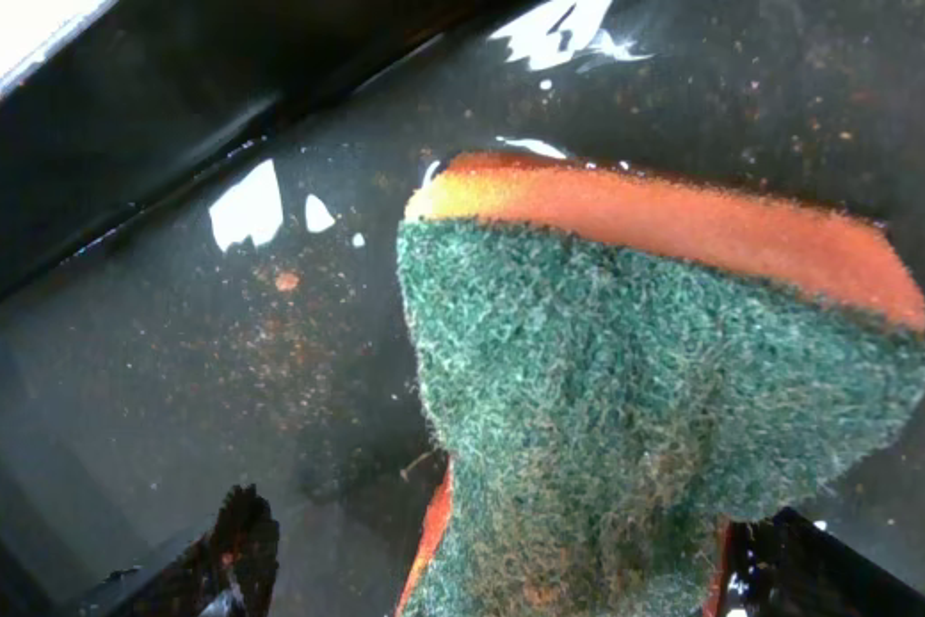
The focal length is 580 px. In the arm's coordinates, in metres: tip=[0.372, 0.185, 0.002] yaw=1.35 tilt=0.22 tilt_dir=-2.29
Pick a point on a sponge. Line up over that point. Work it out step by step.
Sponge: at (675, 354)
Spot straight below the gripper: (498, 525)
Error right in the image ≈ 0.023 m
Error up in the image ≈ 0.041 m
Image right, in the arm's axes = (cos(yaw), sin(yaw)) = (cos(1.35), sin(1.35)) = (0.219, 0.976)
Image up, in the arm's axes = (-sin(yaw), cos(yaw)) = (-0.976, 0.219)
Move = error right × image right + error up × image up = 0.023 × (0.219, 0.976) + 0.041 × (-0.976, 0.219) = (-0.035, 0.031) m
New position = tip + move = (0.372, 0.185) + (-0.035, 0.031) = (0.337, 0.216) m
Distance to move = √((-0.035)² + 0.031²) = 0.047 m
Lined up already (within 0.02 m)? 0.047 ≥ 0.02, so no
